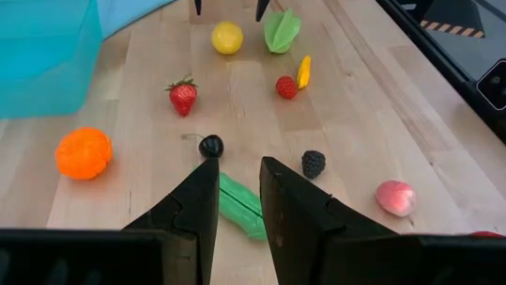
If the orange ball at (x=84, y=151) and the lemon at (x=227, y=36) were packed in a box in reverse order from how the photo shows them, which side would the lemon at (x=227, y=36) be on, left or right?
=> Left.
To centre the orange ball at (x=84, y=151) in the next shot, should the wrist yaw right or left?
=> Left.
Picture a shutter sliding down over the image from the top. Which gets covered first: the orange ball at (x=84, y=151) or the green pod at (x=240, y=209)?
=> The orange ball.
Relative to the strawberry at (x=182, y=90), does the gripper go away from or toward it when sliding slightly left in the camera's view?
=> Toward.
